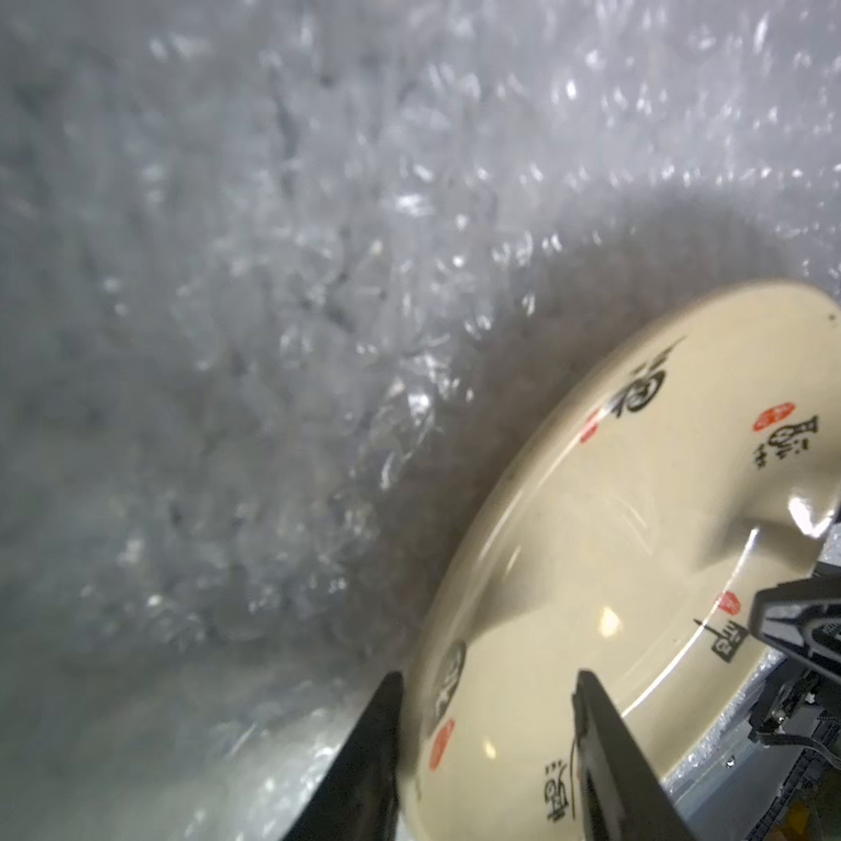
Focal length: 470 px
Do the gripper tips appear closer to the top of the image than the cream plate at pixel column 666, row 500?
no
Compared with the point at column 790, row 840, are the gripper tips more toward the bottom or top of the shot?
top
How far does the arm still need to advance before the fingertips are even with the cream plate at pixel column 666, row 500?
39 mm
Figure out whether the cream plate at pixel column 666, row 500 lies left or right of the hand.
right
